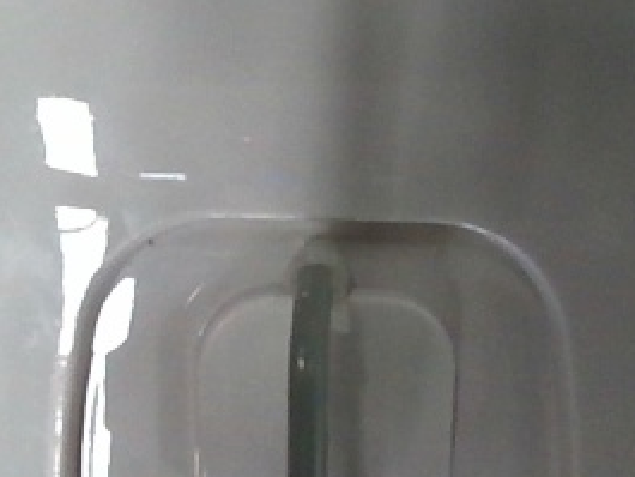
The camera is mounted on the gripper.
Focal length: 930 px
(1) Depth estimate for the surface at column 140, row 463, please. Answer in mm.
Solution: Close to 198 mm.
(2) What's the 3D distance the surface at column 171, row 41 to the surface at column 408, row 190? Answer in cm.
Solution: They're about 5.6 cm apart.
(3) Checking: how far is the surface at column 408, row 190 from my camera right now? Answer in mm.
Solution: 193 mm from the camera.
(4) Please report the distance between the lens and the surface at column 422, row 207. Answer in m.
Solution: Looks like 0.193 m.
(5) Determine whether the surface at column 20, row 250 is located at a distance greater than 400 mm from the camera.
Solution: No
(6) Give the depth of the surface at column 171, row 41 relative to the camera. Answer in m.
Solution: The camera is 0.190 m from the surface at column 171, row 41.
